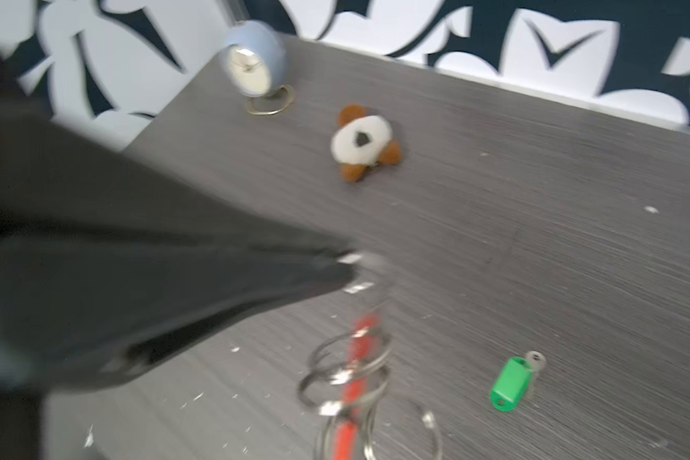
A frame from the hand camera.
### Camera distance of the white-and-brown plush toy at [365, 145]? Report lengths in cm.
~43.4 centimeters

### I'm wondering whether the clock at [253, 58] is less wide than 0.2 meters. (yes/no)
Yes

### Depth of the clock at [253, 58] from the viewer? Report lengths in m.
~0.482 meters

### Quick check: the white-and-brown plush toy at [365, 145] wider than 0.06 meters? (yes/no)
Yes

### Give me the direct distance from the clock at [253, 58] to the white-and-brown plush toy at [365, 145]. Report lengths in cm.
~20.6 centimeters

